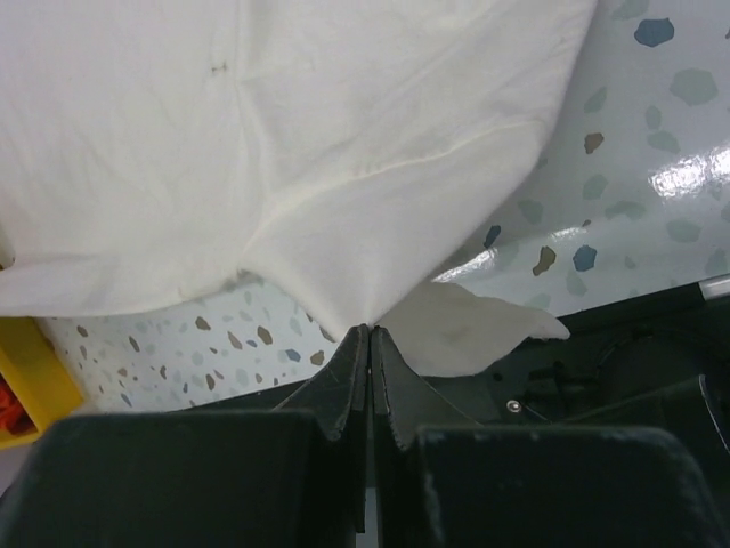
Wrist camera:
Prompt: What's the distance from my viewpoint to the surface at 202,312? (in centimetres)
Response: 43

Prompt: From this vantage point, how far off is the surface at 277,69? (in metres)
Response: 0.30

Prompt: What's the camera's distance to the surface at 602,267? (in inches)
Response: 10

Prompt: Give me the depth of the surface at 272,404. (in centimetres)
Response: 43

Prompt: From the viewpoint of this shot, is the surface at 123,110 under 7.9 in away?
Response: No.

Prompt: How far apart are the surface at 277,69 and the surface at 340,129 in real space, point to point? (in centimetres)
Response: 6

